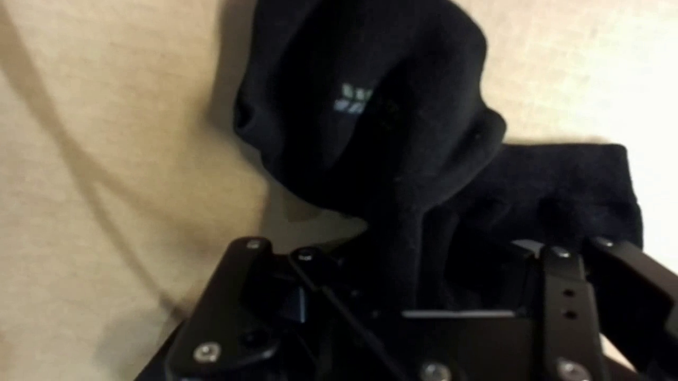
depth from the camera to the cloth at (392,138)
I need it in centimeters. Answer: 12.4 cm
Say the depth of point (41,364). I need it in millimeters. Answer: 170 mm
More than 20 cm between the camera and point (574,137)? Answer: no
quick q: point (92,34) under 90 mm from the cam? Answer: no
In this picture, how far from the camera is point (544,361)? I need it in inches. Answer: 2.8 in
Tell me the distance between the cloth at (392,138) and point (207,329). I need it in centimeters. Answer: 7.6 cm
